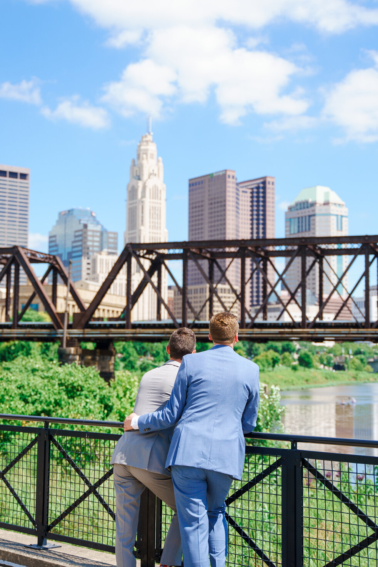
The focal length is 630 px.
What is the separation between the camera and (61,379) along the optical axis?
1134 inches

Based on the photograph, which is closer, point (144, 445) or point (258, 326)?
point (144, 445)

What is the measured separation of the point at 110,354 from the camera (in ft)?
117

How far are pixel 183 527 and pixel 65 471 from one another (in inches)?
113

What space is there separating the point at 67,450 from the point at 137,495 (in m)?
2.70

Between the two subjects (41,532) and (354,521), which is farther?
(354,521)

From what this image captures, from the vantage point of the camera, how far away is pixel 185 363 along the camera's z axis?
4787 millimetres

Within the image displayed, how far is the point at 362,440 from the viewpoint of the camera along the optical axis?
191 inches

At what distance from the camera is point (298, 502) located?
4983 millimetres

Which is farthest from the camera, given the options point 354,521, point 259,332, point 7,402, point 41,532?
point 259,332

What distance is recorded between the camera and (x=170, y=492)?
4.97 m

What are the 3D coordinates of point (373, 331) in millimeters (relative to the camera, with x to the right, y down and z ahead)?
(8254, 2172, 28025)

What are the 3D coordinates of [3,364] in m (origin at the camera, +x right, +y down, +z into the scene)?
(-12.75, 5.58, 43.19)

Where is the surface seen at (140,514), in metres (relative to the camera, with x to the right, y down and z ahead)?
(-0.46, 2.17, 5.83)

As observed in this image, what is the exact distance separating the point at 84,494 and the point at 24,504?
1326 millimetres

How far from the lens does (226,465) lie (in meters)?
4.57

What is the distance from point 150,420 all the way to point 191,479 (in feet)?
1.81

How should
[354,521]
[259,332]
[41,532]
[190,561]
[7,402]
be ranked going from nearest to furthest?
1. [190,561]
2. [41,532]
3. [354,521]
4. [7,402]
5. [259,332]

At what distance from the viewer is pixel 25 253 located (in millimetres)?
31918

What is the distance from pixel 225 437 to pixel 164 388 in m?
0.68

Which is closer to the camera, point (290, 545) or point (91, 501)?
point (290, 545)

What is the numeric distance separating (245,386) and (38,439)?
290cm

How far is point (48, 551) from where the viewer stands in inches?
256
